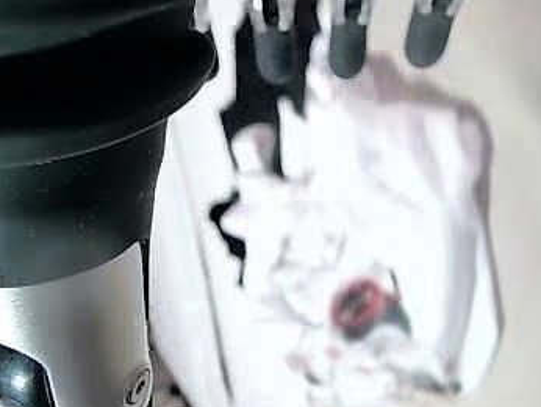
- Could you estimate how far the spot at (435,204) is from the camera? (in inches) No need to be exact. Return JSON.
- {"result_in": 16}
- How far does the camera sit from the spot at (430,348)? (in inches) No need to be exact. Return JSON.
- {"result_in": 18}
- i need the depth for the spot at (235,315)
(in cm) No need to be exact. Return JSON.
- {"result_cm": 80}
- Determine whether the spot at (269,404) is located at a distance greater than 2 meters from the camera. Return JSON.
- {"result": false}
